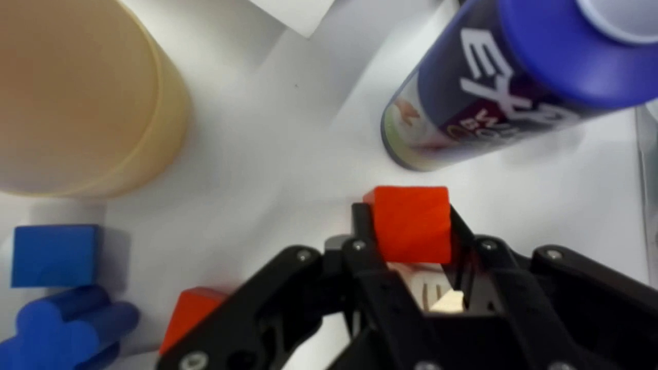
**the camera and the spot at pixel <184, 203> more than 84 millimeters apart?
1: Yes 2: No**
1

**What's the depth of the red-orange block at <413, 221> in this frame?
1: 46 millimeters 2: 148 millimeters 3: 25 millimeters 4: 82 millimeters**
2

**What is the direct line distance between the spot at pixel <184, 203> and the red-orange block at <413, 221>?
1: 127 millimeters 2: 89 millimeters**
1

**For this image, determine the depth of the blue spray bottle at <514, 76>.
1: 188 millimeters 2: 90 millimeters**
2

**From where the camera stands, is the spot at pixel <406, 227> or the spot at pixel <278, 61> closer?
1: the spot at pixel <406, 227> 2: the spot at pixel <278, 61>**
1

